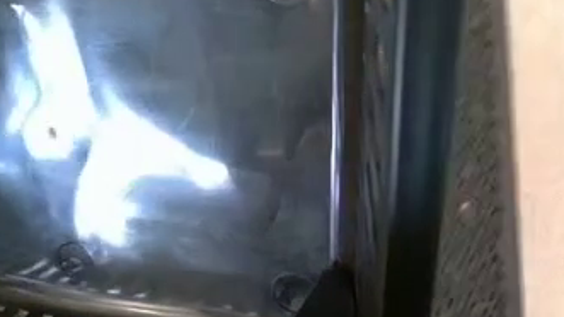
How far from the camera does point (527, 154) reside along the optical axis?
4.618 feet

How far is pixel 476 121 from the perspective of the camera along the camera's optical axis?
26.13 inches

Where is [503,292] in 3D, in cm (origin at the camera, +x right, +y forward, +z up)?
(25.7, 62.3, -15.5)

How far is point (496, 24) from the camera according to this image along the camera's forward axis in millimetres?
704

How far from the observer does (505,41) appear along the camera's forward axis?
70.1cm

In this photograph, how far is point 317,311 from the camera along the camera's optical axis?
8.3cm

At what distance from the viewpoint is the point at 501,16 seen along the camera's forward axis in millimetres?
709

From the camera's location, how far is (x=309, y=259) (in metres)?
0.141

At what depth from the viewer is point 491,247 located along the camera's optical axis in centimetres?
63.1

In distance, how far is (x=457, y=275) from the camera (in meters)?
0.611
